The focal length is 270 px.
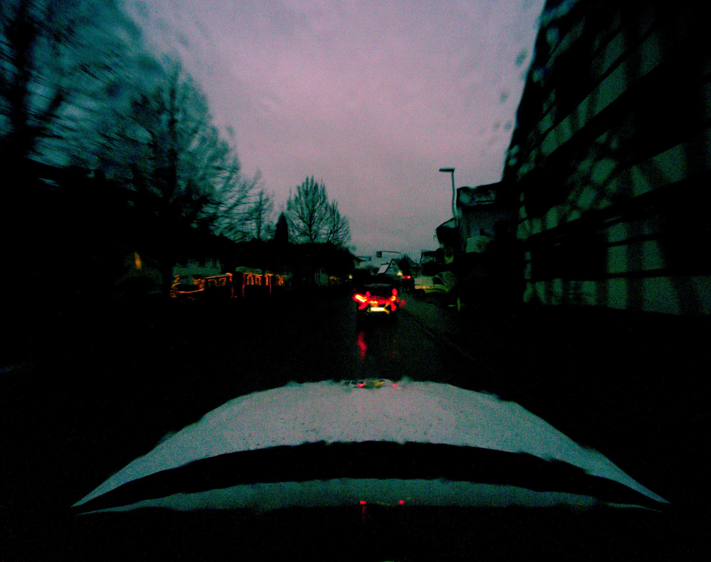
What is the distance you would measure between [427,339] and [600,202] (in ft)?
17.3

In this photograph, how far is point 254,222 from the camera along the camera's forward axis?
49.2 feet

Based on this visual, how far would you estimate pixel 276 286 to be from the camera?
2352cm

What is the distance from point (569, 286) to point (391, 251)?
33784 mm

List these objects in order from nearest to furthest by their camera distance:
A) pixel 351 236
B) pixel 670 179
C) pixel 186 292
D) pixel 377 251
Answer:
pixel 670 179
pixel 186 292
pixel 351 236
pixel 377 251

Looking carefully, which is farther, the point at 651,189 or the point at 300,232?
the point at 300,232

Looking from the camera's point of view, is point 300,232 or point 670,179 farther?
point 300,232

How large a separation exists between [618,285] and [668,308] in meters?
1.16

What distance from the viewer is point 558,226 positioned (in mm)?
8040

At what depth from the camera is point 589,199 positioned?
672 cm

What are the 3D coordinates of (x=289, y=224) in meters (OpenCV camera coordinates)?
(-6.31, -4.78, 23.62)

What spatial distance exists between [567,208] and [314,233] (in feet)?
63.1

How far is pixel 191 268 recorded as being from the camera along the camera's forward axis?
1352 inches

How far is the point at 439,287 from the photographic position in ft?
80.7

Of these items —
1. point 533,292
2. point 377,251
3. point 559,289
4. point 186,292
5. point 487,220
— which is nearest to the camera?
point 559,289

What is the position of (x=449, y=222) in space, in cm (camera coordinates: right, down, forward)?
(1143, -724, 3428)

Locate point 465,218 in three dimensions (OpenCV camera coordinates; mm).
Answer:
(7830, -4525, 19908)

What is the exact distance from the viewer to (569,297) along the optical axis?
7629 mm

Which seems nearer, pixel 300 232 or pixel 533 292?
pixel 533 292

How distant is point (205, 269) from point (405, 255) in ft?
93.4

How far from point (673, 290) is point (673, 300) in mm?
173

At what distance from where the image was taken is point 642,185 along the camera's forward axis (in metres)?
5.28

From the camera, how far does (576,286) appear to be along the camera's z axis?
24.2 ft
